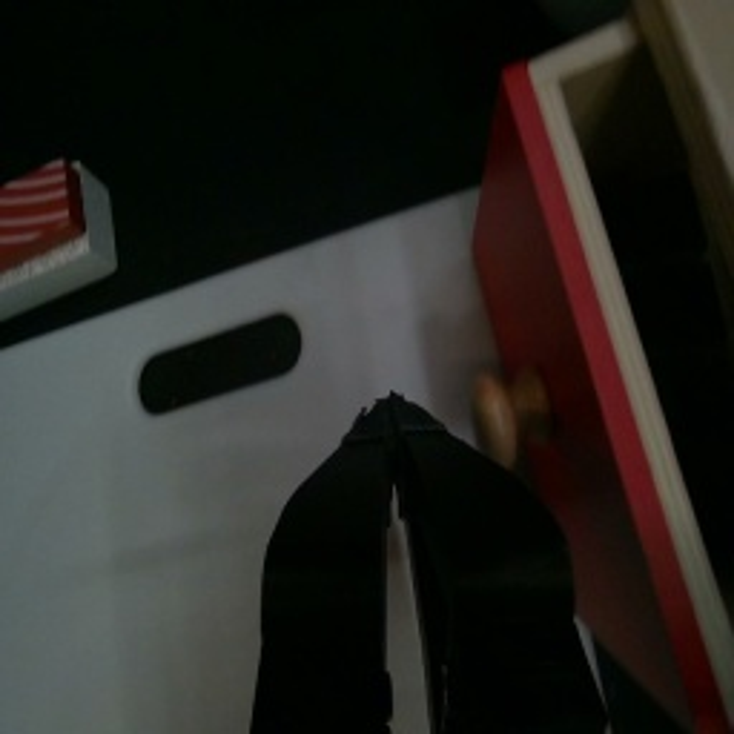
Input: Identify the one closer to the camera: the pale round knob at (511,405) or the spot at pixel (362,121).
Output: the pale round knob at (511,405)
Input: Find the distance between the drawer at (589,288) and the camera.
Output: 105 mm
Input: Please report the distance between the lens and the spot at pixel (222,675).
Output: 192 mm
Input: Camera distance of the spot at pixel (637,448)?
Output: 98 mm
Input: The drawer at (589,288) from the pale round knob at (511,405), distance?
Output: 49 mm
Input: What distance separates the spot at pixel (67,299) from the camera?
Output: 233 mm
